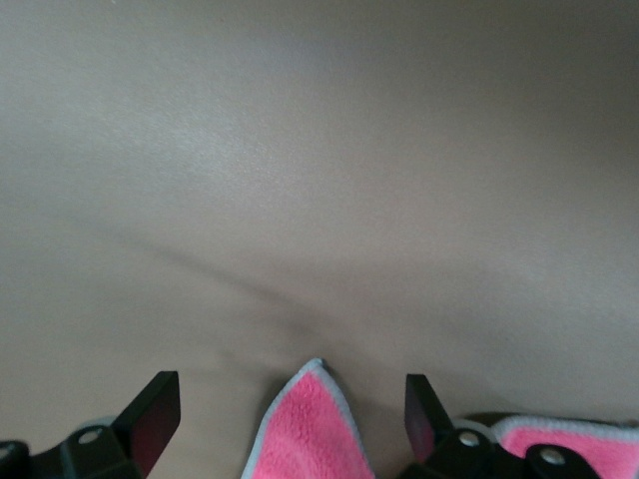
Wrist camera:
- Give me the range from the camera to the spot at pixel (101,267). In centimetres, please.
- It's about 19.3 centimetres away.
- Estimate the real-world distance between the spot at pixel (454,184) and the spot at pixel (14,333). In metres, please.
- 0.234 metres
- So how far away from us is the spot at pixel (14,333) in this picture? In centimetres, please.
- 19.5 centimetres, roughly.
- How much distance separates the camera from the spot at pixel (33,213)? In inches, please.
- Close to 7.6 inches.
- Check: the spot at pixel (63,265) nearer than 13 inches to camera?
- yes
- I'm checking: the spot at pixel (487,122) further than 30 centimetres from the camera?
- no
